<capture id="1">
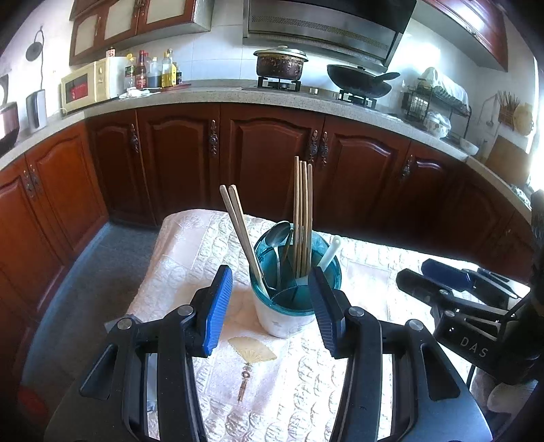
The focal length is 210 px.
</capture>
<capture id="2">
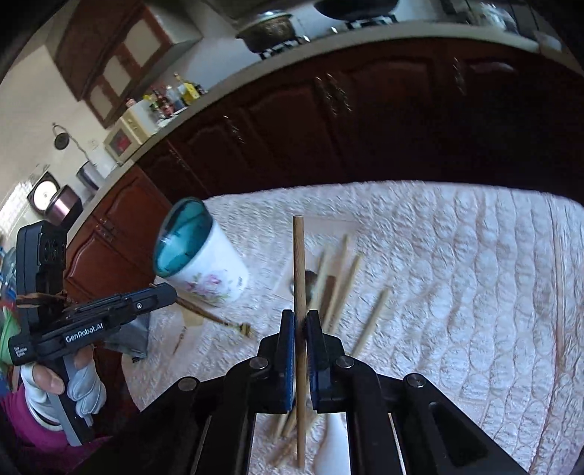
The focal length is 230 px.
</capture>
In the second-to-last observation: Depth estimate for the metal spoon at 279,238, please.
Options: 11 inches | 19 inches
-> 11 inches
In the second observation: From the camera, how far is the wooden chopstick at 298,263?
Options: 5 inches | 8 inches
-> 5 inches
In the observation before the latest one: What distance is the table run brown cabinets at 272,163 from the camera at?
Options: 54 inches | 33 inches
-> 33 inches
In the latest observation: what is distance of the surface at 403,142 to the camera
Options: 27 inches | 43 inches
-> 27 inches
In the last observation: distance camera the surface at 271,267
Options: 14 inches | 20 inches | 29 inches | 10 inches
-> 14 inches
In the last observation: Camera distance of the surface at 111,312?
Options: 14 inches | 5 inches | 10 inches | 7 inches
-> 5 inches
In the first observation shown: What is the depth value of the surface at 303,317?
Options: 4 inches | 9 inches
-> 9 inches
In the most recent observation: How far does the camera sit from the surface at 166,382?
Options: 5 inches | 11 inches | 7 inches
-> 11 inches
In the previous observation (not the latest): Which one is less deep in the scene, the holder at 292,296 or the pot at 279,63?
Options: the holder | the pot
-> the holder
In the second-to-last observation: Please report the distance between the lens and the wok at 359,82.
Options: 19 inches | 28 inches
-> 28 inches
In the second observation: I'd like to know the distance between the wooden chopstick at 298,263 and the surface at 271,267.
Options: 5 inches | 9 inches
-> 9 inches
